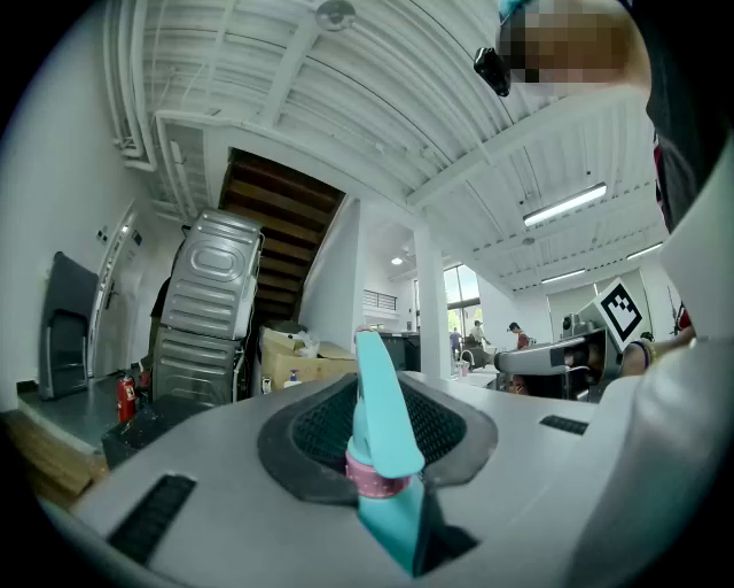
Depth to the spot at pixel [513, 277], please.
Looks like 3.91 m.
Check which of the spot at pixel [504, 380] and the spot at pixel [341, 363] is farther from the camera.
The spot at pixel [504, 380] is the farther one.
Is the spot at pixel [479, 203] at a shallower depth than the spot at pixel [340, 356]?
No
